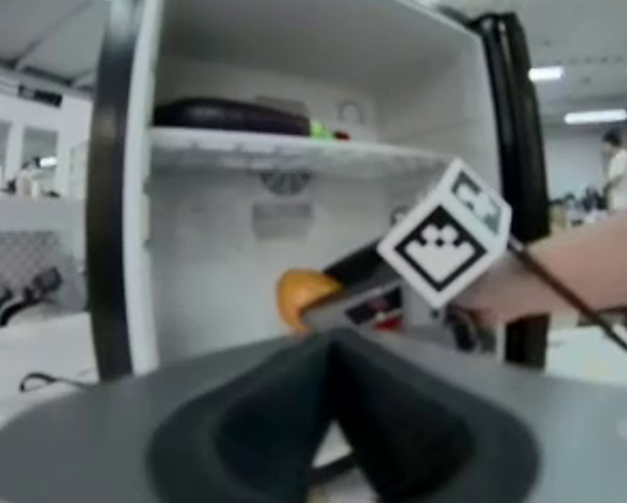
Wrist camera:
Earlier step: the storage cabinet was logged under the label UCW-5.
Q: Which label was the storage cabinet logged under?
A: UCW-5
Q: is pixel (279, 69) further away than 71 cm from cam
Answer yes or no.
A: no
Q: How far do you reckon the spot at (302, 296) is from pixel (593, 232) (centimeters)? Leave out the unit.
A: 26.2
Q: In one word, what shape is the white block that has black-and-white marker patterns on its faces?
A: Cube
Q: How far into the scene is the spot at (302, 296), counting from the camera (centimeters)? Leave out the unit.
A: 32.8
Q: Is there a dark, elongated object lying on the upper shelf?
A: Yes, there is.
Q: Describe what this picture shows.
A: A hand-held gripper with a patterned marker block holds an orange, rounded item inside an open white fridge-like cabinet, seen from behind another dark gripper's fingers.
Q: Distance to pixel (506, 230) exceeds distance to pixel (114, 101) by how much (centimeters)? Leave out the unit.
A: 7.0
